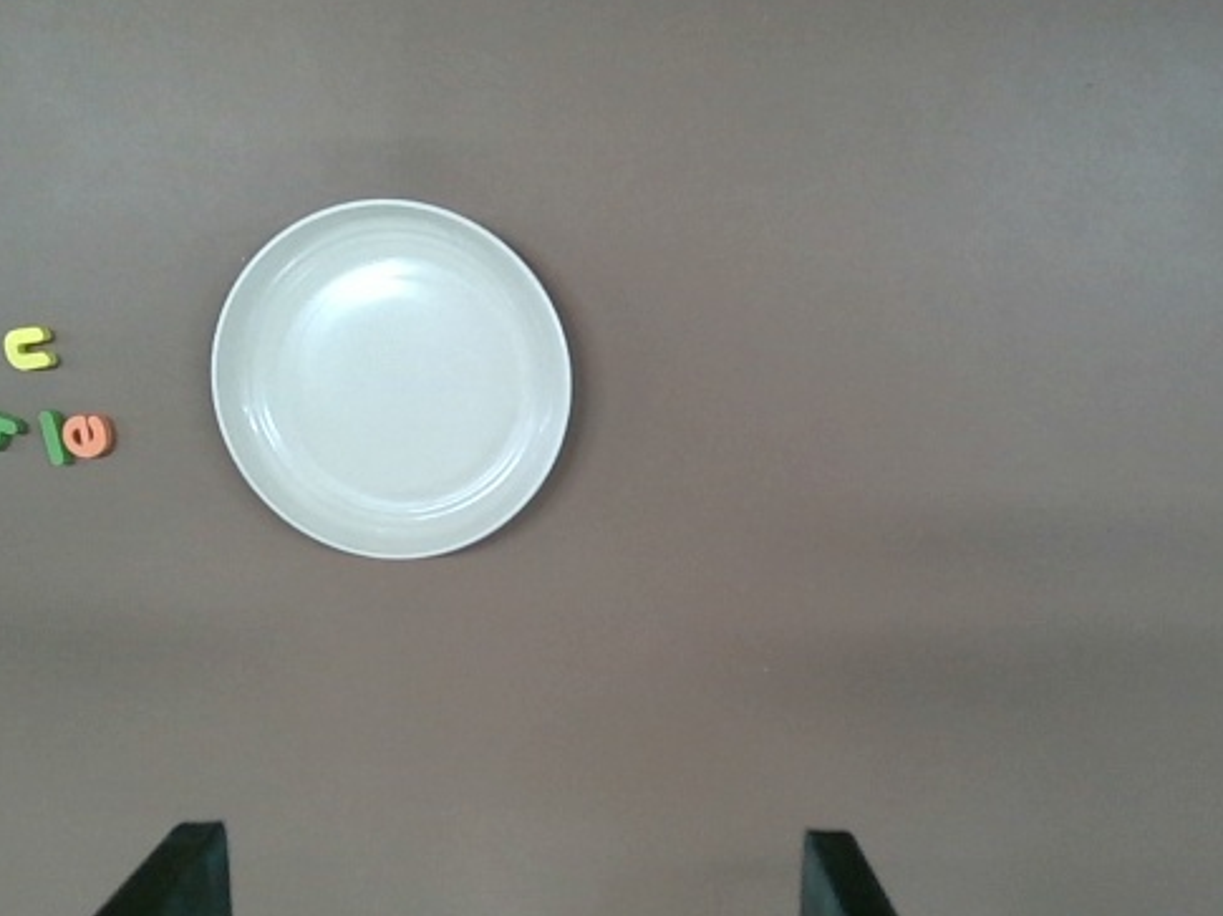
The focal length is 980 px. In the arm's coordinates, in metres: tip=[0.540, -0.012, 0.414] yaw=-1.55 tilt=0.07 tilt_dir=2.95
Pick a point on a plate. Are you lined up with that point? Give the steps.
Plate: at (389, 346)
Going straight down, the gripper lands at: (573, 468)
Error right in the picture ≈ -0.104 m
Error up in the picture ≈ 0.072 m
Picture right, in the arm's axes = (cos(yaw), sin(yaw)) = (cos(-1.55), sin(-1.55)) = (0.021, -1.000)
Picture up, in the arm's axes = (-sin(yaw), cos(yaw)) = (1.000, 0.021)
Move = error right · picture right + error up · picture up = -0.104 · (0.021, -1.000) + 0.072 · (1.000, 0.021) = (0.070, 0.106) m
Target = tip + move = (0.540, -0.012) + (0.070, 0.106) = (0.610, 0.094) m
Length of the move = √(0.070² + 0.106²) = 0.127 m
Lined up (within 0.02 m)? 0.127 ≥ 0.02, so no
